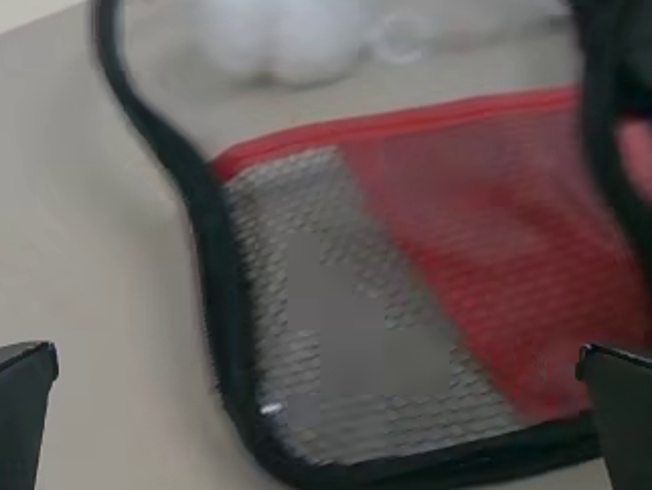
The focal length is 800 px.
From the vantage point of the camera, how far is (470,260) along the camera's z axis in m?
0.20

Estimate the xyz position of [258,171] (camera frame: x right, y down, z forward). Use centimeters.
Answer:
(-2.0, -2.1, 23.0)

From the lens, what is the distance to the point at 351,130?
0.769 ft

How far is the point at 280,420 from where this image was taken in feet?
0.57

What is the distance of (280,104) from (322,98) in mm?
14

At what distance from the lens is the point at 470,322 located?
0.19 meters

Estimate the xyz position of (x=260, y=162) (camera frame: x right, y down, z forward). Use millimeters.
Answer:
(-19, -23, 232)

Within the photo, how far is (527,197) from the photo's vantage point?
208 millimetres

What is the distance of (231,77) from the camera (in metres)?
0.27

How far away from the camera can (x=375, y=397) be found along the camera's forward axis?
174 millimetres

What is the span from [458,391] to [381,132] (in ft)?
0.29

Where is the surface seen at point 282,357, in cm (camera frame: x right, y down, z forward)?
(-1.0, 2.7, 18.6)

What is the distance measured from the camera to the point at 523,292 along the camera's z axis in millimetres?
190

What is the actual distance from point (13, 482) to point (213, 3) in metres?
0.21

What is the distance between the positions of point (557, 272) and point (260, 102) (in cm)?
11.6

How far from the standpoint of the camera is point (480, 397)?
169 mm
